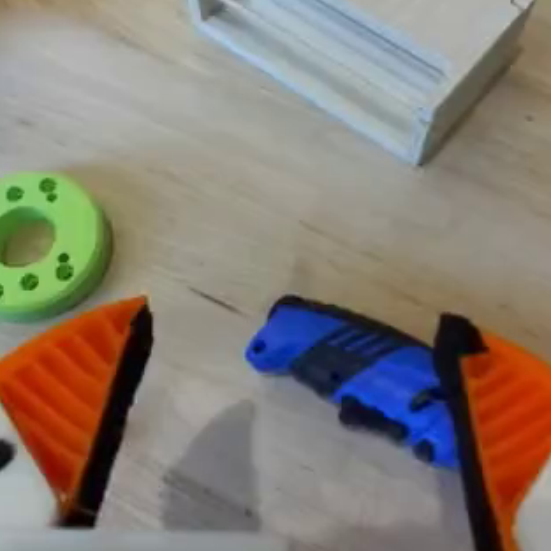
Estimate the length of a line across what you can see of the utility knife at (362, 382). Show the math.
Real size ≈ 5.3 cm
Opposite edges: (344, 423), (389, 326)
Size in pixels = √((389 - 344)² + (423 - 326)²) = 107 px
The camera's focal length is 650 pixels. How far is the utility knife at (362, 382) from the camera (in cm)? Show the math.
Depth = focal length × real size / size in pixels = 650 × 5.3 / 107 = 32.2 cm
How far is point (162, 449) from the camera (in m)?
0.332
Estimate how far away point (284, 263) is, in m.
0.371
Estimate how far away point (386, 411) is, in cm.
30.4
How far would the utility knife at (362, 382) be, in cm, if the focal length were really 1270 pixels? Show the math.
Depth = focal length × real size / size in pixels = 1270 × 5.3 / 107 = 62.9 cm
